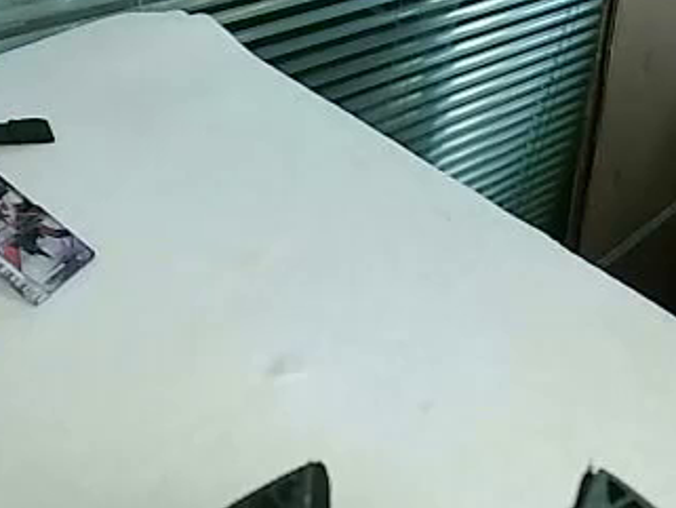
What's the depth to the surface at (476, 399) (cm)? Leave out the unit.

45.5

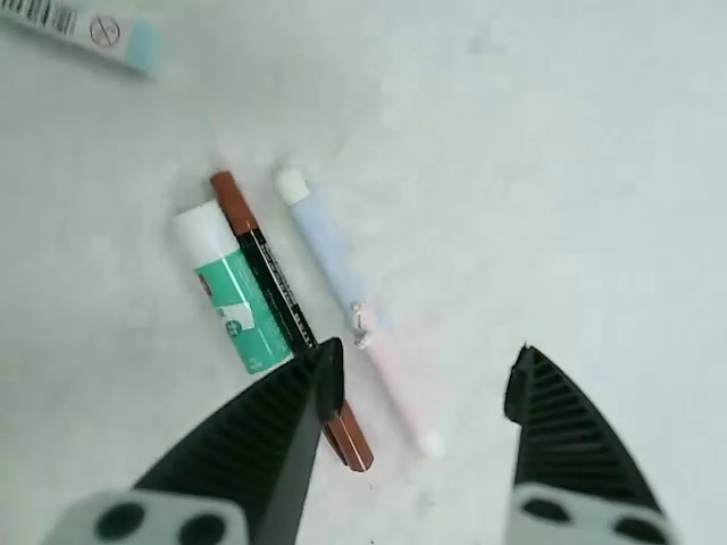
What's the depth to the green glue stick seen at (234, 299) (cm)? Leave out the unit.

20.0

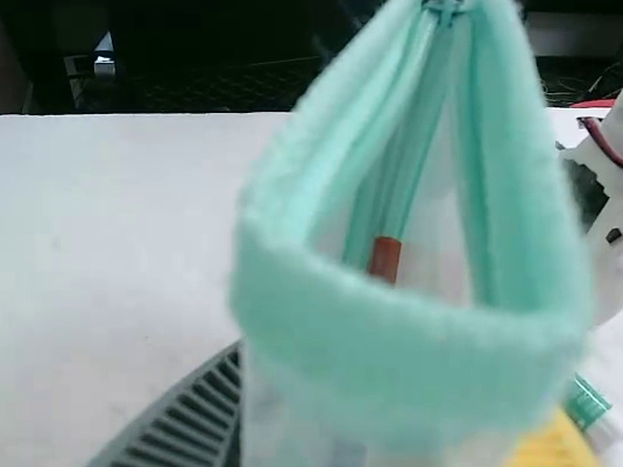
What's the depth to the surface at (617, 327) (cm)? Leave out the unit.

31.9

